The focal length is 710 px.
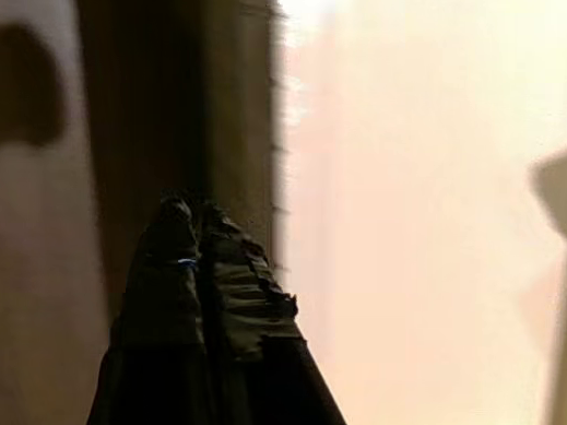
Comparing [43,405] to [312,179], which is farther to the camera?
[43,405]

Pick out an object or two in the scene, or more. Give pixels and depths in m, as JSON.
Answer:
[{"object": "cabinet drawer", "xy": [416, 200], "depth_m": 0.383}]

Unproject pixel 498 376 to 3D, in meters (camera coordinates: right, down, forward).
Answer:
(0.120, 0.095, 0.433)

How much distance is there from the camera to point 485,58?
366 mm

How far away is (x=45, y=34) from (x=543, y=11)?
1.283ft

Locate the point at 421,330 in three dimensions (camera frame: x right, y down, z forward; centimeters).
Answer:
(7.3, 6.6, 41.0)

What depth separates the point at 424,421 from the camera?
0.43 m

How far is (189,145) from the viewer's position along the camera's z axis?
25.75 inches

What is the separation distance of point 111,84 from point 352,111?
0.32 m

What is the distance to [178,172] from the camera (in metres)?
0.66

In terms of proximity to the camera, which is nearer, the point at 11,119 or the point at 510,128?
the point at 510,128

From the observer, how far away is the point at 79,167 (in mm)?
625

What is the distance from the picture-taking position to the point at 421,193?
0.38 meters

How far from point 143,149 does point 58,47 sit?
117mm

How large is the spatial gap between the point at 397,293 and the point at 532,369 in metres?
0.10

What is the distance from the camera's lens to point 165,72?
0.63 metres

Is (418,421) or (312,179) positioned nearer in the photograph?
(312,179)

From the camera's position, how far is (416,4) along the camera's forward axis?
349 mm
